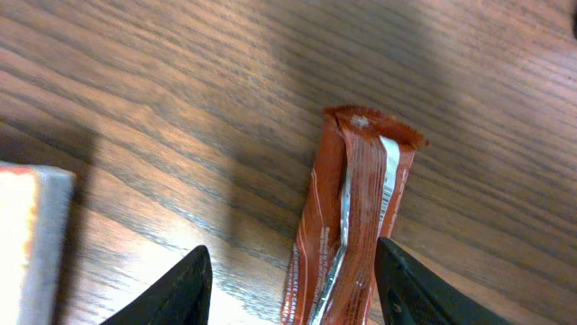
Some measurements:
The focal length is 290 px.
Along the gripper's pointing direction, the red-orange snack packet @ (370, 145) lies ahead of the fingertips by 1.6 inches.
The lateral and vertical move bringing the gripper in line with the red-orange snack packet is 1.3 inches right and 1.1 inches up.
